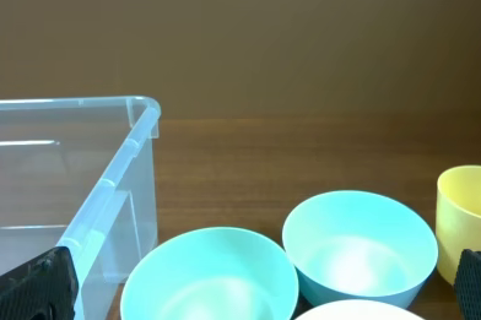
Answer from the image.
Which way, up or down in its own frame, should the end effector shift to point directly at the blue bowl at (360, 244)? down
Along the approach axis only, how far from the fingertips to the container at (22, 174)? 23.8cm
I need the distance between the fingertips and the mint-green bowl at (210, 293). 25.0cm
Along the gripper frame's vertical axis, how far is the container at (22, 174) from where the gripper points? down 12.4cm
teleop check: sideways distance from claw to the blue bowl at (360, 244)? right 7.6cm
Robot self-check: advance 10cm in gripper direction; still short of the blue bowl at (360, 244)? yes
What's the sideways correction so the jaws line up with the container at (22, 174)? left 23.6cm
